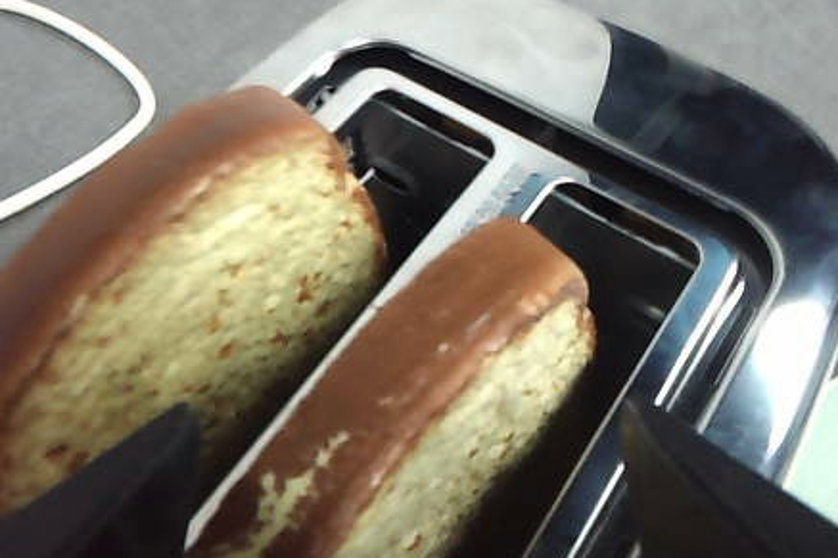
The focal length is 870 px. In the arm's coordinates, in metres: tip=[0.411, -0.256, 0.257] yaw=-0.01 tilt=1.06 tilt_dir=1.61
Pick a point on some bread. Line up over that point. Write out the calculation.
Bread: pixel (399, 491)
Spot straight below the gripper: (422, 432)
Gap right in the picture ≈ -0.003 m
Gap up in the picture ≈ -0.006 m
Picture right, in the arm's axes = (cos(yaw), sin(yaw)) = (cos(-0.01), sin(-0.01)) = (1.000, -0.010)
Picture up, in the arm's axes = (-sin(yaw), cos(yaw)) = (0.010, 1.000)
Move = gap right × picture right + gap up × picture up = -0.003 × (1.000, -0.010) + (-0.006) × (0.010, 1.000) = (-0.003, -0.006) m
New position = tip + move = (0.411, -0.256) + (-0.003, -0.006) = (0.408, -0.262) m
Length of the move = √((-0.003)² + (-0.006)²) = 0.007 m
Lined up before moving (within 0.02 m)? 0.007 < 0.02, so yes
